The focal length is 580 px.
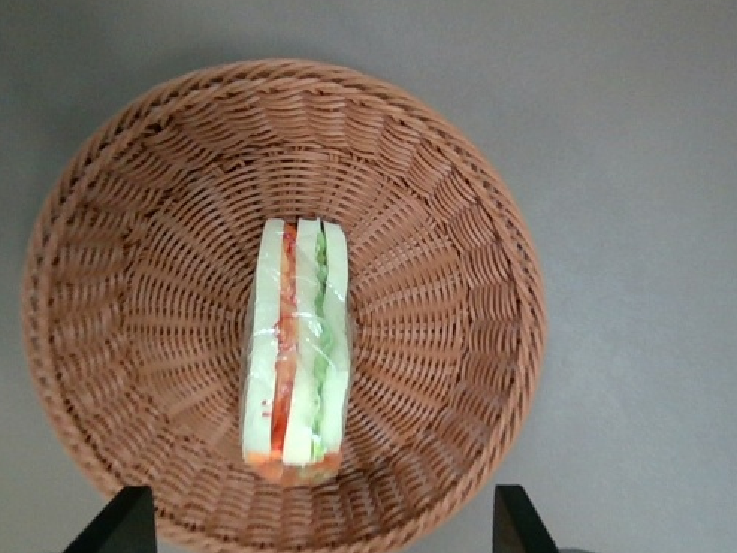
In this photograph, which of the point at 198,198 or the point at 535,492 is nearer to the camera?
the point at 198,198

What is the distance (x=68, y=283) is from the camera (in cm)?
34.0

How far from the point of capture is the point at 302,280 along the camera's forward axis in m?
0.31

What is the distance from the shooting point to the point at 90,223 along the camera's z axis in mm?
337

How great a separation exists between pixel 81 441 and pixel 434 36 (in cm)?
31.5

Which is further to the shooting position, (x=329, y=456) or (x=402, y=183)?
(x=402, y=183)

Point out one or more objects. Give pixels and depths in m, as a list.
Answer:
- sandwich (296, 350): 0.285 m

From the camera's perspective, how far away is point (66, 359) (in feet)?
1.12

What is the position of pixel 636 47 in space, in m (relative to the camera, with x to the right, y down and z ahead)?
(0.160, -0.137, 0.344)

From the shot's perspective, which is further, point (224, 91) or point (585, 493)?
point (585, 493)

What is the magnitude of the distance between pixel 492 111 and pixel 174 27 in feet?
0.65

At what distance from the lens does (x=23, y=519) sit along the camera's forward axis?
0.41 m

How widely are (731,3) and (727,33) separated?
0.65 inches

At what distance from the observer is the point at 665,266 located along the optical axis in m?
0.36

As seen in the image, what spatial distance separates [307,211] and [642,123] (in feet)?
0.69

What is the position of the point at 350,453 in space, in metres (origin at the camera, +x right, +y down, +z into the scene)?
(-0.012, 0.116, 0.377)

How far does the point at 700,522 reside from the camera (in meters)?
0.38

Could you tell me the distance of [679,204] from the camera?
0.35 m
